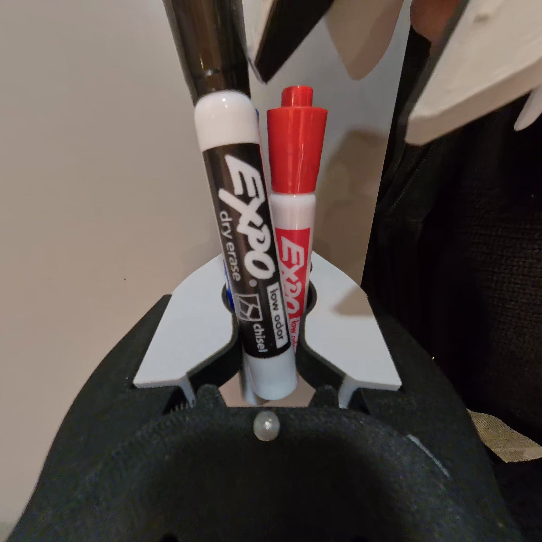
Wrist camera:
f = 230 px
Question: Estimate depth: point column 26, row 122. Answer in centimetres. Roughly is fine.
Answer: 13

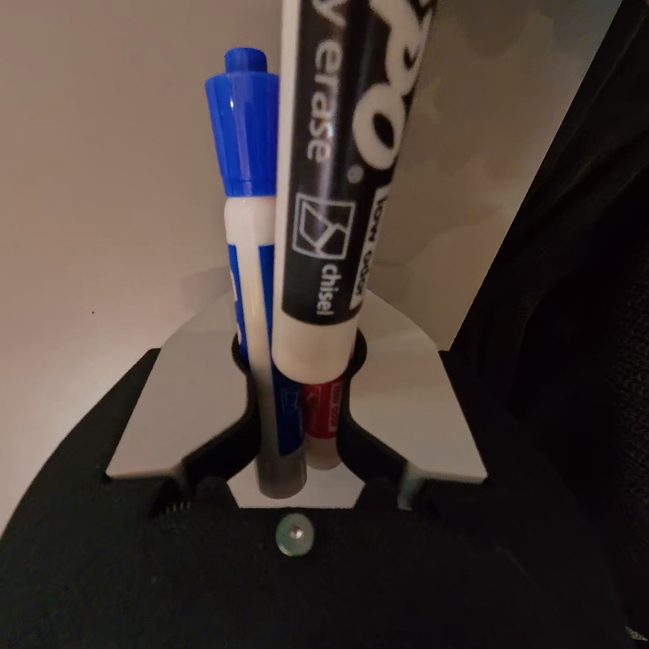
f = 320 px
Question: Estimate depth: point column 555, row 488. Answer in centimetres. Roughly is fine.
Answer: 6

